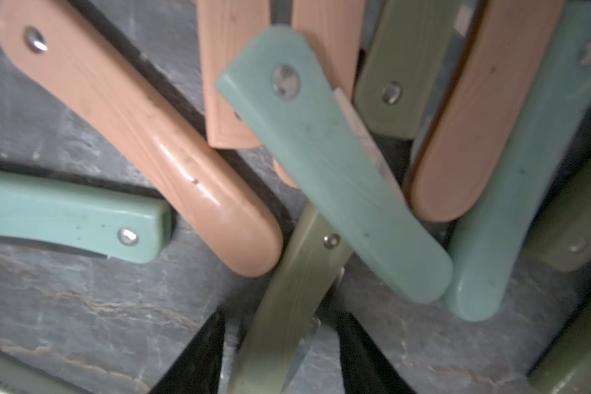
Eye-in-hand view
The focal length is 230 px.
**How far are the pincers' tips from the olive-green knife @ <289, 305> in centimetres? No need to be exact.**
2 cm

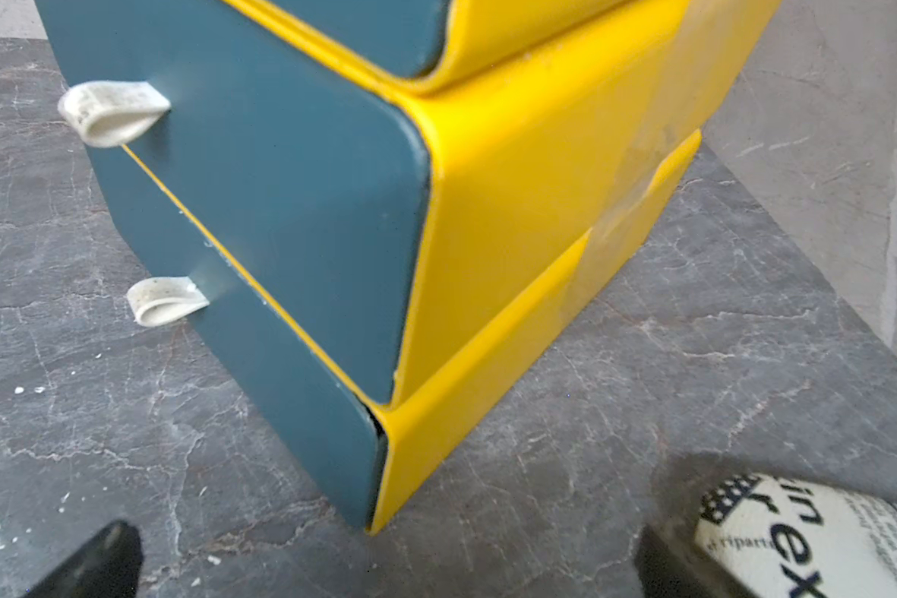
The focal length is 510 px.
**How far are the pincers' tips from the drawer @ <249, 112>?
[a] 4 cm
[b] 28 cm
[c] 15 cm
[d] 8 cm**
d

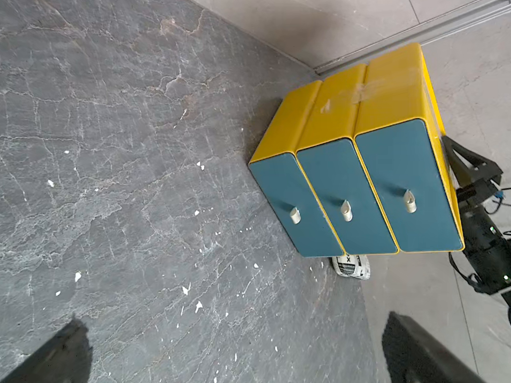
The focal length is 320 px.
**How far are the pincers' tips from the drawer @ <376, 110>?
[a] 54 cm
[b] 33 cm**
b

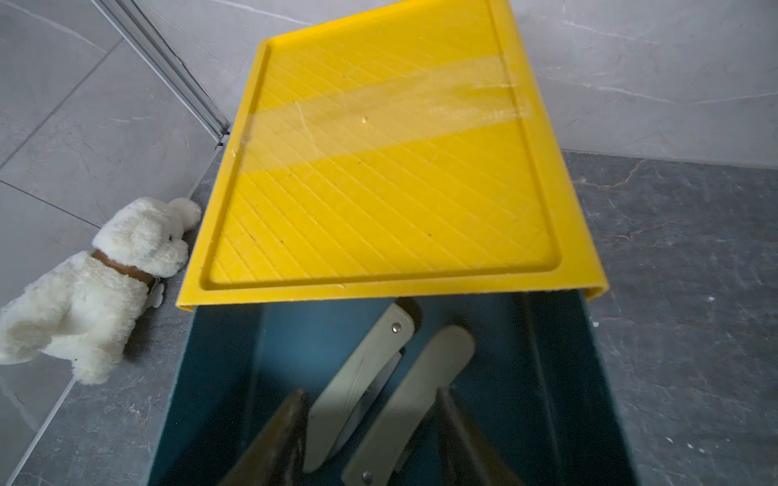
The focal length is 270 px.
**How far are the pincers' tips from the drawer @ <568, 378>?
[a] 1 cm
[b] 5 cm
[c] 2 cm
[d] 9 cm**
d

